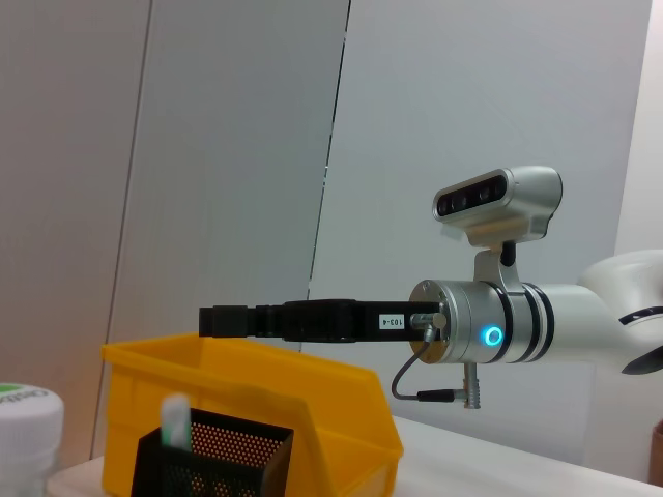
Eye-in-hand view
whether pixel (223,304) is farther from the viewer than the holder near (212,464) yes
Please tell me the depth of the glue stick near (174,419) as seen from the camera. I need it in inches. 14.1
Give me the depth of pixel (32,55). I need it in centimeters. 47.4
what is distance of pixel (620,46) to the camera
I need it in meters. 0.819
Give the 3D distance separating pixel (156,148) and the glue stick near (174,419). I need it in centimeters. 32.7
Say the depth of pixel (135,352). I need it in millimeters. 528
